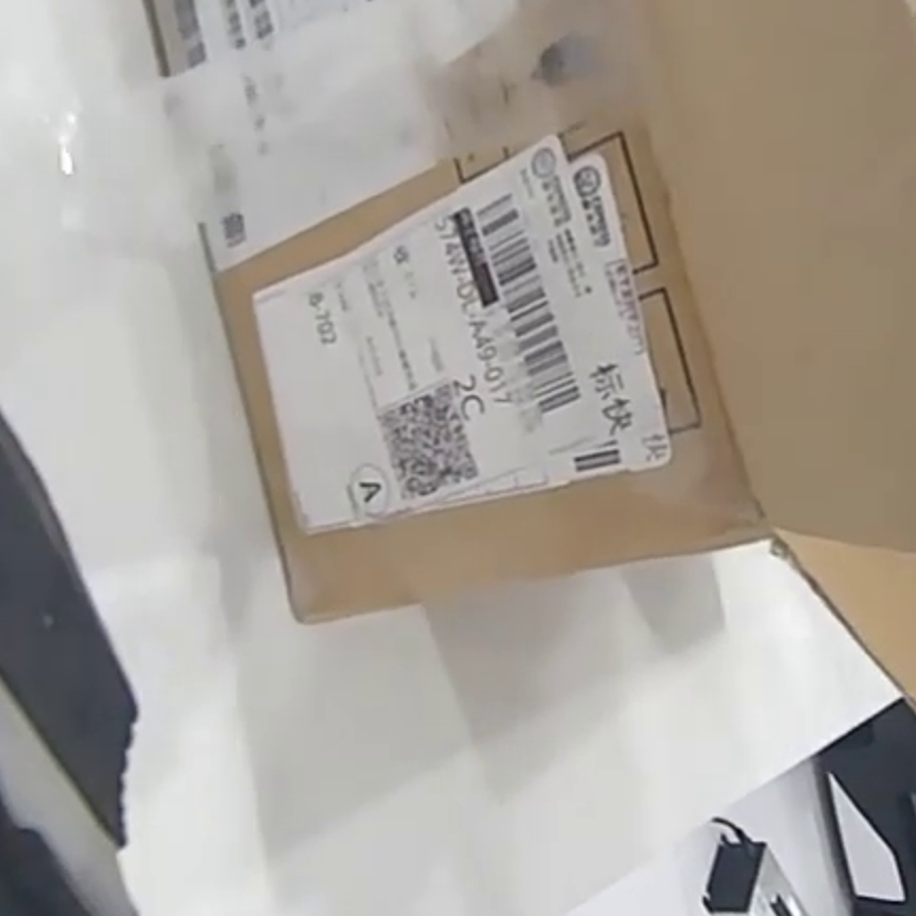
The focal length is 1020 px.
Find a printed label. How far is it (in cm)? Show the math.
Pixel: (477, 355)
Endpoints: (425, 214), (487, 496)
Apparent size = √((487 − 425)² + (496 − 214)²) = 289 px
Real size ≈ 7.7 cm
Distance from the camera = focal length × real size / apparent size = 1020 × 7.7 / 289 = 27.2 cm
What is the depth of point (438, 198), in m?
0.27
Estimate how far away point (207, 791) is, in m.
0.28
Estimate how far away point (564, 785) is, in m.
0.41
